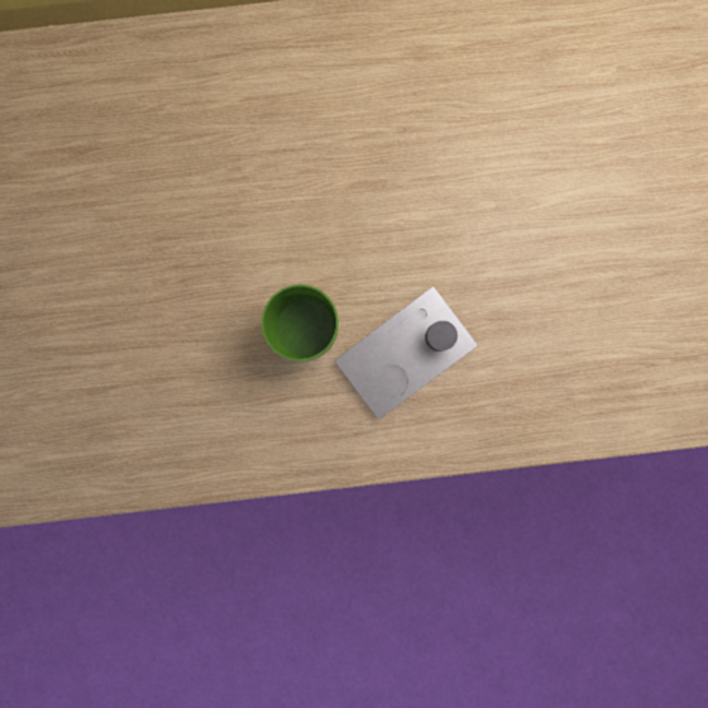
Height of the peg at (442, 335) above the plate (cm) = 2.8
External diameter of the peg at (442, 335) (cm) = 3.6
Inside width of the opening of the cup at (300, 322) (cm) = 8.1
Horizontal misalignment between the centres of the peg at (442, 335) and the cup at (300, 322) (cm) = 16.6
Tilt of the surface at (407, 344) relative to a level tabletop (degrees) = 1
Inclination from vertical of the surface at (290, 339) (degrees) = 89
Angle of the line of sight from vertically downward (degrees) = 2
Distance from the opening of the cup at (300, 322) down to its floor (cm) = 7.6
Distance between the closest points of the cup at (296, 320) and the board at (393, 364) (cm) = 1.5
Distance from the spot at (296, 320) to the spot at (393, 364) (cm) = 13.2
